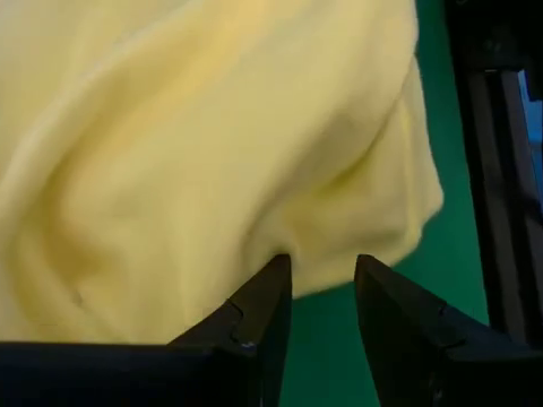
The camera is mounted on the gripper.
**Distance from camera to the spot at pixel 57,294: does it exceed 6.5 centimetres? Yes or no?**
yes

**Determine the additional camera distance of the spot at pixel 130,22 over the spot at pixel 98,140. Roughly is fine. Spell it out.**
two centimetres

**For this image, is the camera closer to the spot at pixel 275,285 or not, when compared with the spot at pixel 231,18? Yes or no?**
yes

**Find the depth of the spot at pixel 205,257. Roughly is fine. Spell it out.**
ten centimetres

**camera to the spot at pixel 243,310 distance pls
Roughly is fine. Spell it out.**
seven centimetres

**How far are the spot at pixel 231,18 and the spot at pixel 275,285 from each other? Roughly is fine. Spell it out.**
eight centimetres

